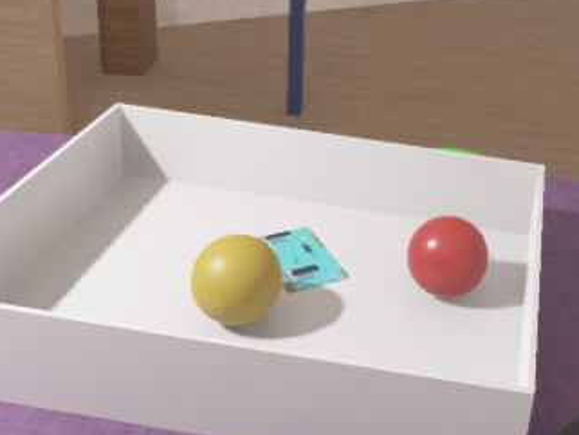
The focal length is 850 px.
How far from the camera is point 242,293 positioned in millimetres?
630

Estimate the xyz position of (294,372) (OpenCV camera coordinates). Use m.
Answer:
(0.005, 0.092, 0.534)

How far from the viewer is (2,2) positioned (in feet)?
8.492

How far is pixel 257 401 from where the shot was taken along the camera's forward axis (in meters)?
0.554

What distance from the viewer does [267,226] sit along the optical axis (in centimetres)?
78.7

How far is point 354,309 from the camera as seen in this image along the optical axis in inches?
26.89

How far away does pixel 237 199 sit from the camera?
0.828 m

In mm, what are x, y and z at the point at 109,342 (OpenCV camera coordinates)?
(-106, 74, 561)

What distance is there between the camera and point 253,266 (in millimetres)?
633

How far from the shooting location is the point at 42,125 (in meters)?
2.776

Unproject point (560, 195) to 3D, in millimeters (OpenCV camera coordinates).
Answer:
(274, -20, 845)

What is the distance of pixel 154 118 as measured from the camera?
32.53 inches
